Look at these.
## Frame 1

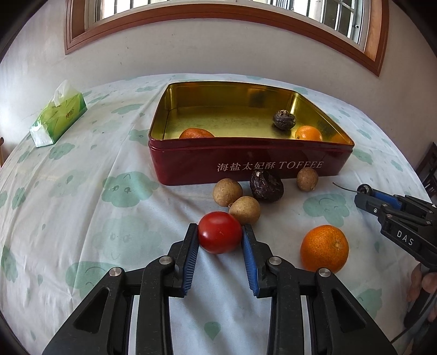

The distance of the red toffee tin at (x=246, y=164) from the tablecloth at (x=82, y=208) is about 172mm.
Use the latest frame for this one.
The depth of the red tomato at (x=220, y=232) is 105mm.
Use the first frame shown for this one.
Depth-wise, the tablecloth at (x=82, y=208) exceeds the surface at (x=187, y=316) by 43mm.
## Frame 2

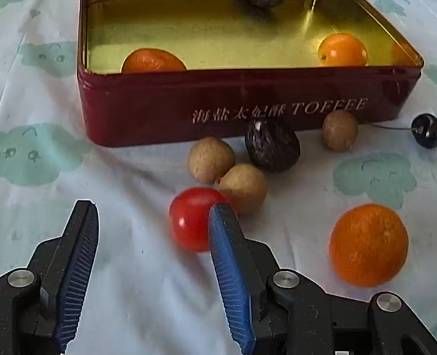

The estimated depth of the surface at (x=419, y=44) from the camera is 344mm.
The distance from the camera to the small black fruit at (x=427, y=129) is 230mm.
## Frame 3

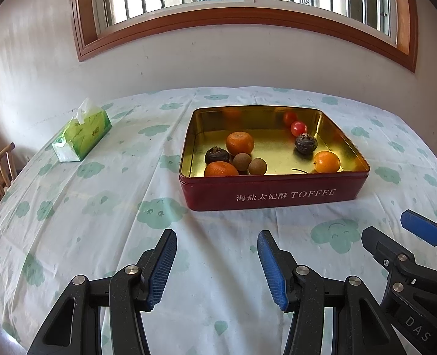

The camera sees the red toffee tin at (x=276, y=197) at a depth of 198mm.
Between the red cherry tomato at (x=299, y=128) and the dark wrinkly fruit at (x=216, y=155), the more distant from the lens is the red cherry tomato.
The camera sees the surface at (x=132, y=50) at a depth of 566mm.
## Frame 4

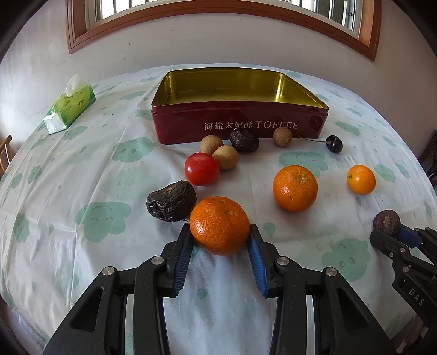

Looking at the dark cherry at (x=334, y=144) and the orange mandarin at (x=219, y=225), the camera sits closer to the orange mandarin.
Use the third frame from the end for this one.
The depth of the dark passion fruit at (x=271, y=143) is 186mm.
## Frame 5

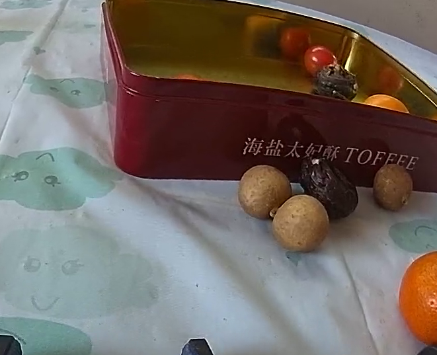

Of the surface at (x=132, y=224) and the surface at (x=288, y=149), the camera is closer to the surface at (x=132, y=224).
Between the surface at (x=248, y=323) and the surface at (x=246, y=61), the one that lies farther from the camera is the surface at (x=246, y=61).
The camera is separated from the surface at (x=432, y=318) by 143mm.
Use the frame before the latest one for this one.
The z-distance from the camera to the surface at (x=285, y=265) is 72mm.
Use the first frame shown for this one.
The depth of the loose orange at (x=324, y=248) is 95mm.
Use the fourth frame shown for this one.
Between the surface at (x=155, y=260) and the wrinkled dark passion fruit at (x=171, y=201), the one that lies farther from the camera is the wrinkled dark passion fruit at (x=171, y=201).
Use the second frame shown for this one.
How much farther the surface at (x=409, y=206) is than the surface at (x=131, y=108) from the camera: 31mm.
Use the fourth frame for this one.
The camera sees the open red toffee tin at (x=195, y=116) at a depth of 170mm.
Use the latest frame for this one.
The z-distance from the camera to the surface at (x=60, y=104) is 228mm.
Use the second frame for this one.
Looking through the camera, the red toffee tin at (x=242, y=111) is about 198mm away.
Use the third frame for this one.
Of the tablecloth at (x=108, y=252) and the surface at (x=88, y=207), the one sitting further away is the surface at (x=88, y=207).
